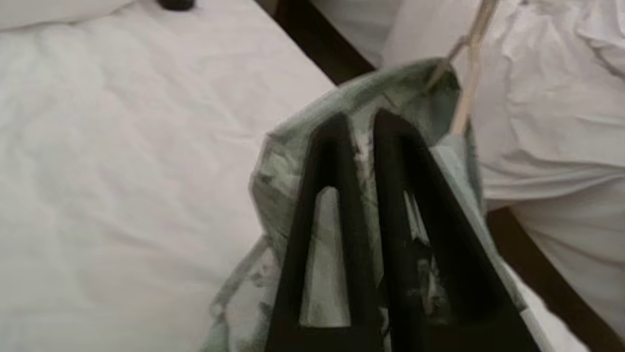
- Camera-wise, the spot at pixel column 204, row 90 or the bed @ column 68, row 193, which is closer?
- The bed @ column 68, row 193.
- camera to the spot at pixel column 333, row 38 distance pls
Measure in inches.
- About 70.1 inches.
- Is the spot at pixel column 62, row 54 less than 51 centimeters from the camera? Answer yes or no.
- No.
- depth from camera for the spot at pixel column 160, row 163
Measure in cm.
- About 68.2 centimeters.
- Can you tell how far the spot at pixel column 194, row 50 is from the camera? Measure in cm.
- About 89.1 centimeters.
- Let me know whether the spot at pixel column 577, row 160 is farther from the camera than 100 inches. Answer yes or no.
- No.
